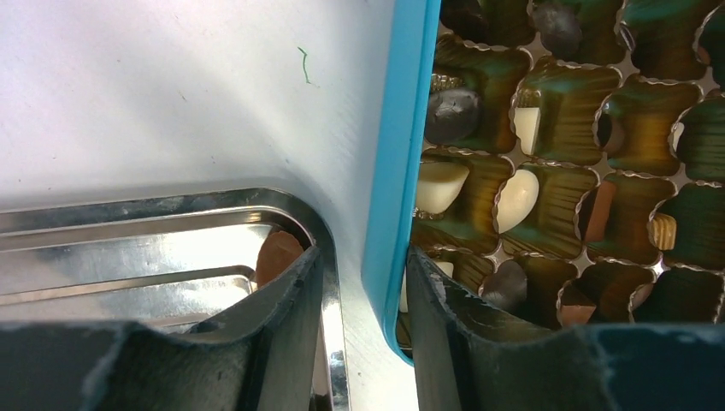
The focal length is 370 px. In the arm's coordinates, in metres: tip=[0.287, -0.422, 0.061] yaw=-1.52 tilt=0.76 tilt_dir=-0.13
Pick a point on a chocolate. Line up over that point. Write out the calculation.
Chocolate: at (454, 104)
Going straight down, the gripper lands at: (349, 229)
Gap right in the picture ≈ 0.049 m
Gap up in the picture ≈ 0.063 m
Picture right, in the arm's axes = (cos(yaw), sin(yaw)) = (cos(-1.52), sin(-1.52)) = (0.051, -0.999)
Picture up, in the arm's axes = (-sin(yaw), cos(yaw)) = (0.999, 0.051)
Move = gap right × picture right + gap up × picture up = 0.049 × (0.051, -0.999) + 0.063 × (0.999, 0.051) = (0.065, -0.046) m
Goal = tip + move = (0.287, -0.422) + (0.065, -0.046) = (0.352, -0.468) m
Length of the move = √(0.065² + (-0.046)²) = 0.080 m
Lined up already (within 0.02 m)? 0.080 ≥ 0.02, so no
